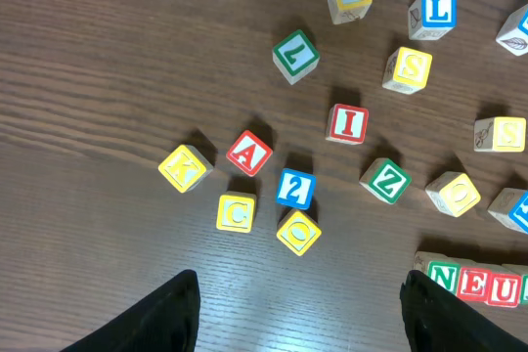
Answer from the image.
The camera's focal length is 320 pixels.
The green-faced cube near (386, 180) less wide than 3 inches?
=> Yes
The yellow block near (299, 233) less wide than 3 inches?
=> Yes
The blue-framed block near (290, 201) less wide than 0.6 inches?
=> No
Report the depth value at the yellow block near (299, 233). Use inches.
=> Roughly 10.9 inches
